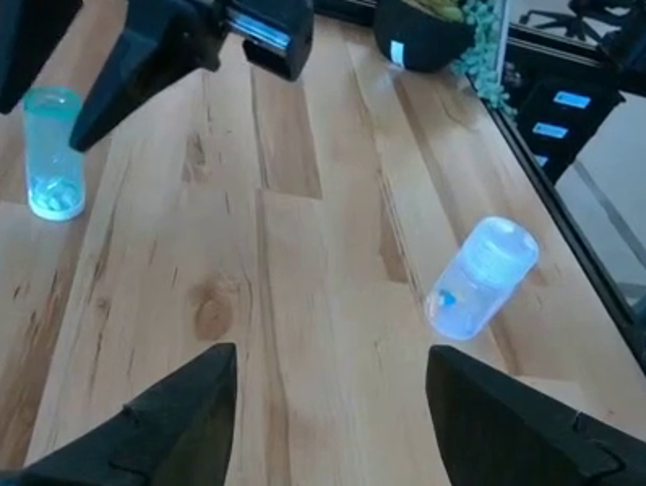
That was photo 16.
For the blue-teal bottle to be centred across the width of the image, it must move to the left.
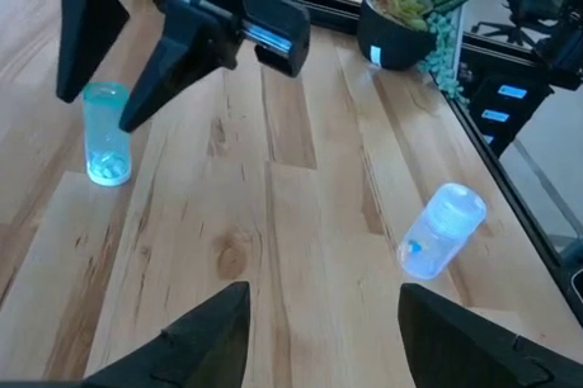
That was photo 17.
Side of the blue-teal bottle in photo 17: right.
